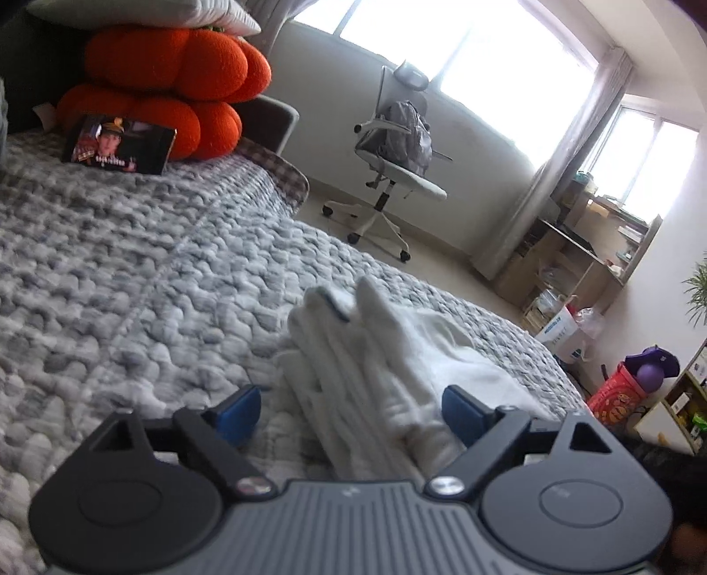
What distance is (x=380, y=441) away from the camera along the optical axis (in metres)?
0.13

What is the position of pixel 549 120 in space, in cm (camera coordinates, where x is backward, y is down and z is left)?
(-199.0, -155.5, -162.0)

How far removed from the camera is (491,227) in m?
2.46

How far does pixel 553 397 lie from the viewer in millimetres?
347

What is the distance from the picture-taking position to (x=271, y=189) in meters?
0.63

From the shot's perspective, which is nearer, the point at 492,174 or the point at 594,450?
the point at 594,450

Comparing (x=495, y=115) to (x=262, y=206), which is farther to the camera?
(x=495, y=115)

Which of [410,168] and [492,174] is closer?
[410,168]

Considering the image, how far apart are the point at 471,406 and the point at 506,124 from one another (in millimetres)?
2677

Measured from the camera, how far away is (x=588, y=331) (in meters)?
1.59

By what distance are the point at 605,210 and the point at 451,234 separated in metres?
1.34

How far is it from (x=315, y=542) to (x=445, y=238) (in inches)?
103.98

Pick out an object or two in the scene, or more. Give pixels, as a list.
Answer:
- window (442, 48)
- pale pillow (146, 13)

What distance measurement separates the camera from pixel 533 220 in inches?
84.82

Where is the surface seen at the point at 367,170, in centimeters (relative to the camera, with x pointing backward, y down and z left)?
(-214.1, -98.0, -12.6)

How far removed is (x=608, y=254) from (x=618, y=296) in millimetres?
351

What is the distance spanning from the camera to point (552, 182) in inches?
79.80

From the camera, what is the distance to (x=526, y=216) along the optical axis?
2.16 meters
